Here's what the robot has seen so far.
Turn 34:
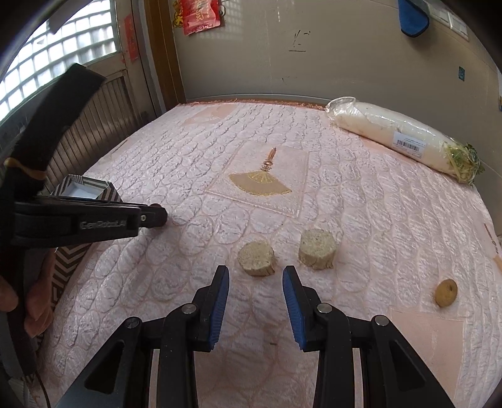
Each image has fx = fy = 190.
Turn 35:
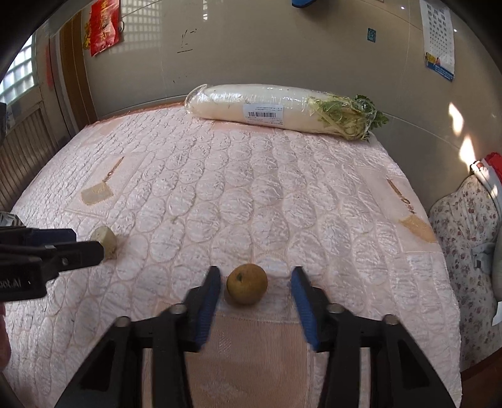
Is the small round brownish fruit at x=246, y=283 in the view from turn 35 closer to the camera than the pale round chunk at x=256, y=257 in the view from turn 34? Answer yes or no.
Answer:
Yes.
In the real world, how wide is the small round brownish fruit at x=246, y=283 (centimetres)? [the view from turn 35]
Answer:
2.4
